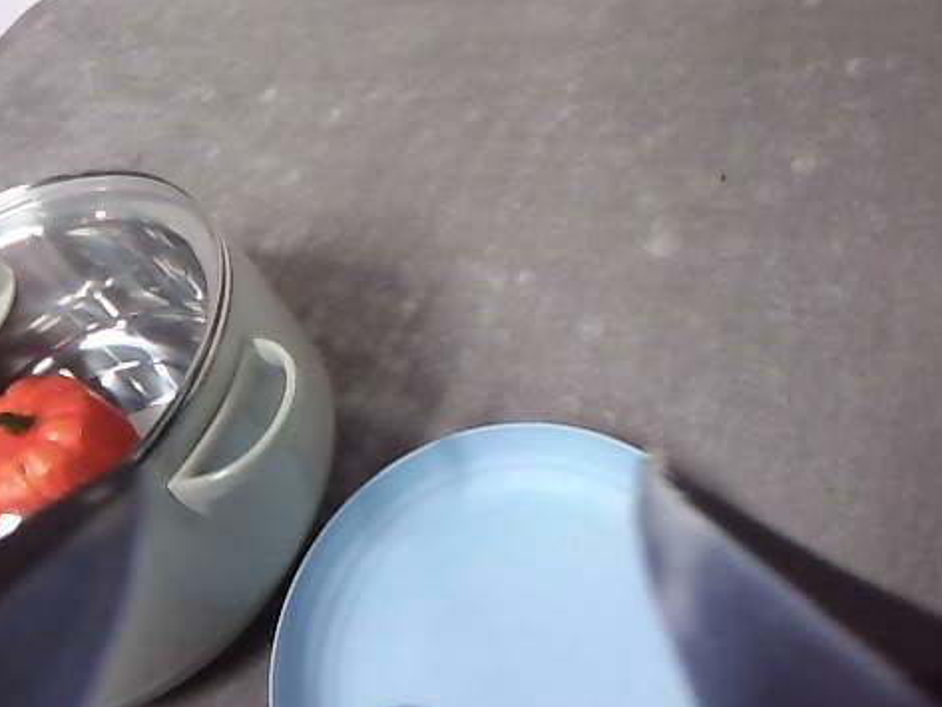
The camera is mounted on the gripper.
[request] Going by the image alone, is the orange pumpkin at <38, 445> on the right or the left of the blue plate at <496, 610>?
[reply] left
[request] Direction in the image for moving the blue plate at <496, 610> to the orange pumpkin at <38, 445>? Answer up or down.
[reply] up
